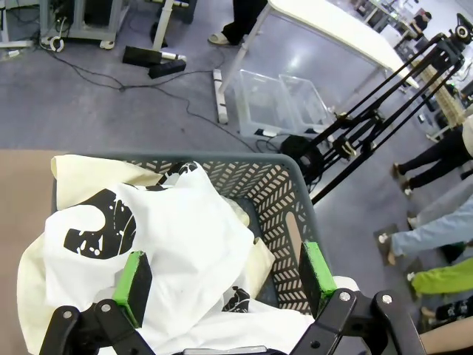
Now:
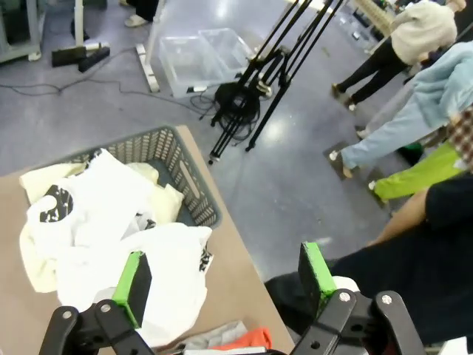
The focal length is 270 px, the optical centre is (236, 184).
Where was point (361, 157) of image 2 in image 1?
[410, 246]
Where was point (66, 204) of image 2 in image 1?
[121, 232]
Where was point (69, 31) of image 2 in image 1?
[149, 33]
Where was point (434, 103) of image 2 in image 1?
out of view
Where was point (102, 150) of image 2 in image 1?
[196, 164]
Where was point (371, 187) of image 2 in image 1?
[409, 278]
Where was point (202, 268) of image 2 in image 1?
out of view
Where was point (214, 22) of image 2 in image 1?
[292, 71]
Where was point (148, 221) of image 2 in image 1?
[239, 292]
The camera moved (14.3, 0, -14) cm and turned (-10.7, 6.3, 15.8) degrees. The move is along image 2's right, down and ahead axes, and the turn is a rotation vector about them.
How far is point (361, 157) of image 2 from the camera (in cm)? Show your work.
Match in image 1: (410, 246)
Lens distortion: too large to triangulate
Estimated depth: about 186.7 cm
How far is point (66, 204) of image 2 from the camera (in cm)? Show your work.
Match in image 1: (121, 232)
Lens distortion: too large to triangulate
Estimated depth: about 33.8 cm
